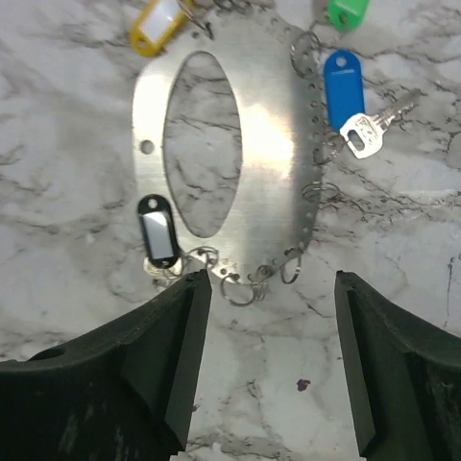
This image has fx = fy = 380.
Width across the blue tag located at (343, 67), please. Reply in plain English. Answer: I'd say 2 centimeters.
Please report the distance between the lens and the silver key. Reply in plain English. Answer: The silver key sits about 23 centimeters away.
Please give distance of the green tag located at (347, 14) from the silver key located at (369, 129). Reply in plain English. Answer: About 7 centimeters apart.
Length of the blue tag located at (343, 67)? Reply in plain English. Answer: Estimated 4 centimeters.
